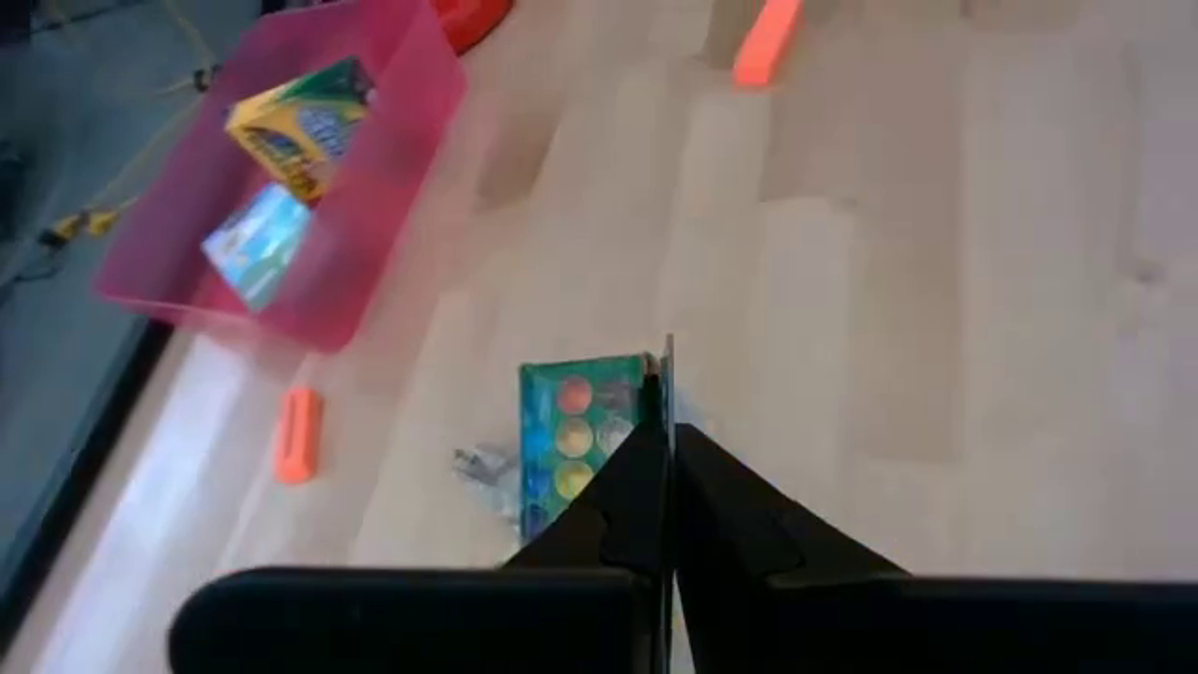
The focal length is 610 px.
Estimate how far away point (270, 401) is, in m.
0.389
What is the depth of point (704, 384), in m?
0.289
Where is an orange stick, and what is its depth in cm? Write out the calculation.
Position in the image: (296, 446)
Edge pixels: (293, 484), (303, 387)
Span in pixels = sqrt((303 - 293)^2 + (484 - 387)^2) = 98 px
True span ≈ 5.8 cm
Distance from the camera = focal length * true span / span in pixels = 610 * 5.8 / 98 = 36.1 cm
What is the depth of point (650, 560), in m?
0.060
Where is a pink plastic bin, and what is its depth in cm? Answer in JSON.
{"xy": [160, 278], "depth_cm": 43.2}
